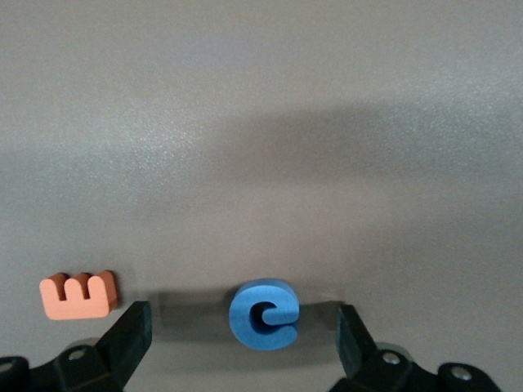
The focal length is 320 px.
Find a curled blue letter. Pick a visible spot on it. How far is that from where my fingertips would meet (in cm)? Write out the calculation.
Where the fingertips would meet: pixel (244, 319), depth ~ 16.4 cm
Curled blue letter: pixel (264, 310), depth ~ 14.1 cm
Forward = object depth - fingertip depth = 14.1 - 16.4 = -2.3 cm
Right of the fingertips ~ 1.0 cm
Down from the fingertips ~ -1.3 cm
Straight-line distance = sqrt(forward**2 + right**2 + down**2) = sqrt((-2.3)**2 + 1.0**2 + (-1.3)**2) = 2.8 cm
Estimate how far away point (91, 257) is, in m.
0.148
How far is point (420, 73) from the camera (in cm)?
12.8
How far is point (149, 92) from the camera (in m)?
0.134
